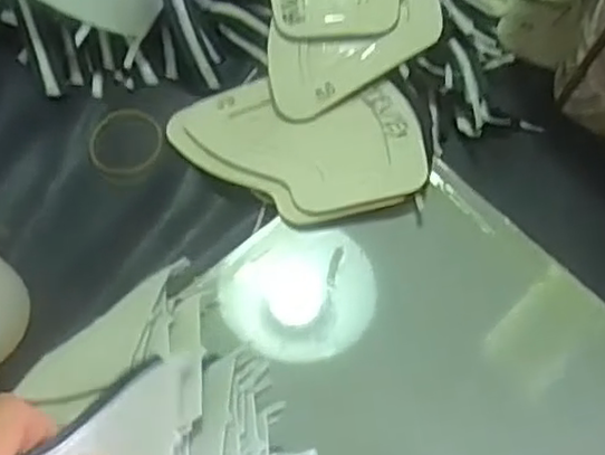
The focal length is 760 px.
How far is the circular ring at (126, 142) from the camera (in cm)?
46.5
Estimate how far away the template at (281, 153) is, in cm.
43.8
